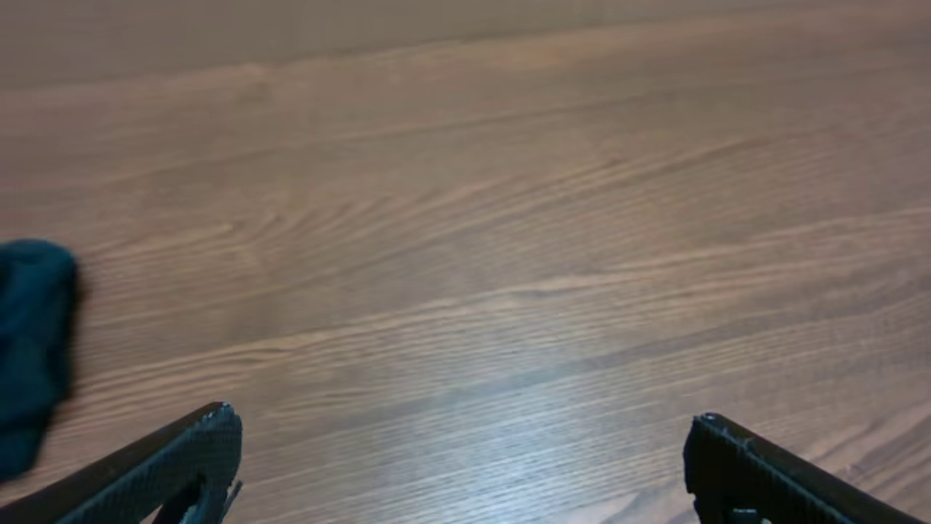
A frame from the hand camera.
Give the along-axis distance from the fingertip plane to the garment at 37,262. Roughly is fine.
22 centimeters.

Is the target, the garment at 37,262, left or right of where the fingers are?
Left.

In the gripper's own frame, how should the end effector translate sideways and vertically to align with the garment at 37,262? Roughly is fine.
Left by 29 centimeters, down by 7 centimeters.

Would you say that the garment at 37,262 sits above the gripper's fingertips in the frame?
Yes.

